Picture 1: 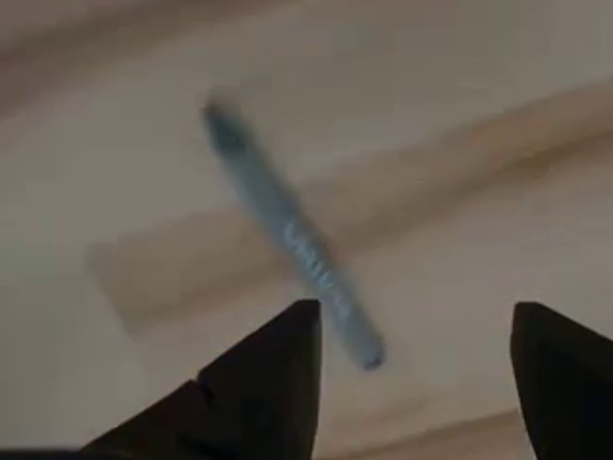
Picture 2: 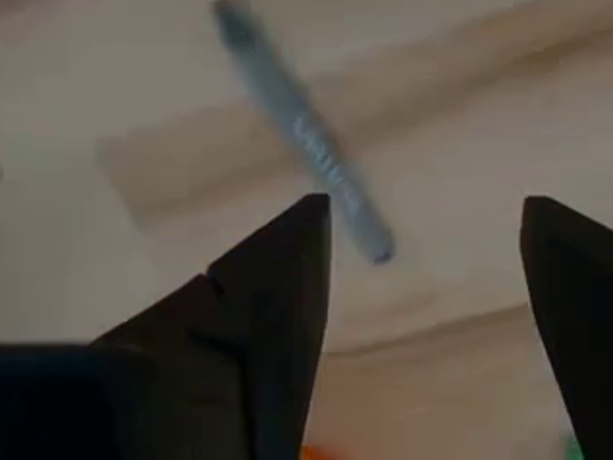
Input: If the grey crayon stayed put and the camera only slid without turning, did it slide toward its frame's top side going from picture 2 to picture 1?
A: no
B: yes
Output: B
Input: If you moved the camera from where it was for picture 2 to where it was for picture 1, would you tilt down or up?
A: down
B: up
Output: B
